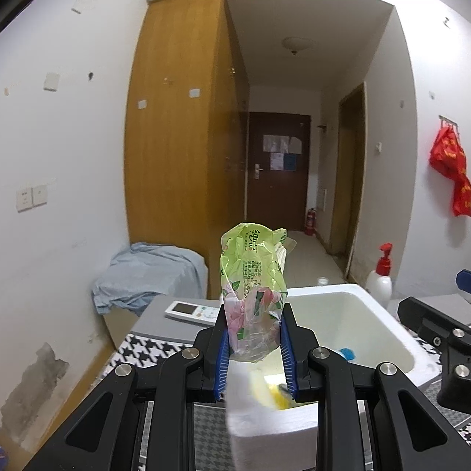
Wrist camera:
Let's figure out how wide the green tissue pack is. Use mm. Number only. 33
Depth of the green tissue pack from the viewer? Use mm. Number only. 109
